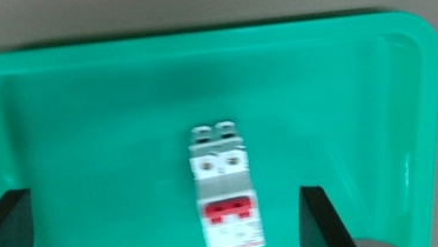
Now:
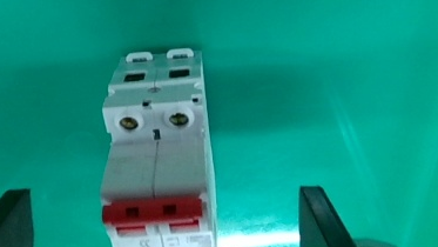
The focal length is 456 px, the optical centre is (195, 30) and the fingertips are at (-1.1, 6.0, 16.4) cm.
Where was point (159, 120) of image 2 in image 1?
[223, 162]
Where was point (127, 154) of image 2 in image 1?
[208, 183]
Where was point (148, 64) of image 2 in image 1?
[208, 132]
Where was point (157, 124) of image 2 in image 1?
[223, 164]
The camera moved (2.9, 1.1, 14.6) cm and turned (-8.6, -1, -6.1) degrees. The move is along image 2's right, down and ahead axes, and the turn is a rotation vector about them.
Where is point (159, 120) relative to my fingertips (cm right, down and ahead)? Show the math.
Match in image 1: (223, 162)
Lens distortion: small
Without the rotation = (223, 162) rotated by (8.6, 1, 6.1) degrees = (220, 93)
Shift in x = 220 - 159 = 61 px
Pixels from centre = 220 - 195 = 25 px
Depth = (focal length * move right - pixels from centre * move ahead) / shift = (456 * 2.9 - 25 * 14.6) / 61 = (1322.4 - 365) / 61 = 957.4 / 61 = 15.7 cm
Right of the camera = (x - centre x) * depth / focal length = (159 - 195) * 15.7 / 456 = -1.2 cm
Down from the camera = (y - centre y) * depth / focal length = (120 - 30) * 15.7 / 456 = 3.1 cm
Offset = (right, down, depth) - fingertips = (-1.2, 3.1, 15.7) - (-1.1, 6.0, 16.4) = (-0.1, -2.9, -0.7) cm
Would the fingertips close on that exact spot? no
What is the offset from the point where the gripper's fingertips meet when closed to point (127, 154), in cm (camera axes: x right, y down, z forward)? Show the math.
Match in image 1: (208, 183)
Lens distortion: small
Without the rotation = (208, 183) rotated by (8.6, 1, 6.1) degrees = (203, 111)
Shift in x = 203 - 127 = 76 px
Pixels from centre = 203 - 195 = 8 px
Depth = (focal length * move right - pixels from centre * move ahead) / shift = (456 * 2.9 - 8 * 14.6) / 76 = (1322.4 - 116.8) / 76 = 1205.6 / 76 = 15.9 cm
Right of the camera = (x - centre x) * depth / focal length = (127 - 195) * 15.9 / 456 = -2.4 cm
Down from the camera = (y - centre y) * depth / focal length = (154 - 30) * 15.9 / 456 = 4.3 cm
Offset = (right, down, depth) - fingertips = (-2.4, 4.3, 15.9) - (-1.1, 6.0, 16.4) = (-1.3, -1.7, -0.5) cm
Would the fingertips close on that exact spot? maybe
